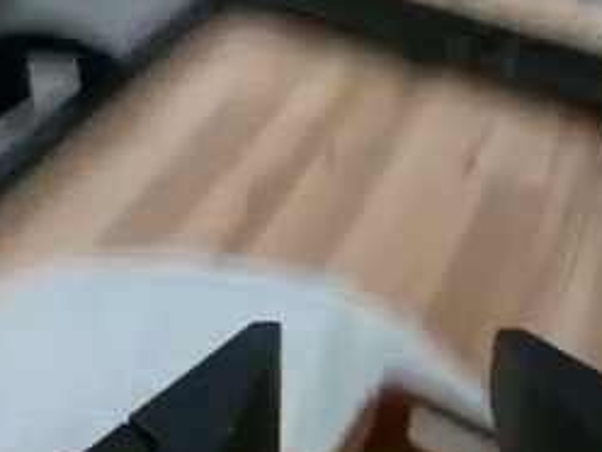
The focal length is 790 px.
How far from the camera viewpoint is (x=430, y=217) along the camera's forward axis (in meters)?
0.456

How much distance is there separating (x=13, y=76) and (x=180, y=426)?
19.52 inches

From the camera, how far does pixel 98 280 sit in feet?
1.341

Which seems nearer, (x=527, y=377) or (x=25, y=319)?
(x=527, y=377)

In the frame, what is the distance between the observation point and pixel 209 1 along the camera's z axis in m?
0.599

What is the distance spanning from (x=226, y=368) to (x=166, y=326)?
1.013 ft

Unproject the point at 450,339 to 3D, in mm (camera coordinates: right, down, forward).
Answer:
(75, 57, 394)

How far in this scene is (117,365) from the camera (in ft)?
1.221

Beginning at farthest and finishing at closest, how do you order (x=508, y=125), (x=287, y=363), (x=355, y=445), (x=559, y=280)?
(x=508, y=125) > (x=559, y=280) > (x=287, y=363) > (x=355, y=445)

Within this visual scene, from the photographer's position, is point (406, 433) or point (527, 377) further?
point (406, 433)

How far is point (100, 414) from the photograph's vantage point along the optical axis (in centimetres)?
35.4

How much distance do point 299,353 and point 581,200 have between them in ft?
0.681

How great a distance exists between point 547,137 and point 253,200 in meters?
0.203

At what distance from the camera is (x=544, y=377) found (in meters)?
0.088

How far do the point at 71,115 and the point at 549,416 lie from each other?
454 millimetres

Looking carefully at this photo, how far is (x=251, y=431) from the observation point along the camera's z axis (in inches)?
3.10

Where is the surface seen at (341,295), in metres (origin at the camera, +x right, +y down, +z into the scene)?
(0.021, 0.036, 0.409)

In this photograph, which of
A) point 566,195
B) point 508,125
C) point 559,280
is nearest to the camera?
point 559,280

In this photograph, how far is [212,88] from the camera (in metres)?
0.537

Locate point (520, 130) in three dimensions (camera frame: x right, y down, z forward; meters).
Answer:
(0.146, -0.064, 0.518)

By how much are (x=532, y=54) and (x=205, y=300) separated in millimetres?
311

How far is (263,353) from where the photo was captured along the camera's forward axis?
0.306 feet

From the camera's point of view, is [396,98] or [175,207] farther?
[396,98]
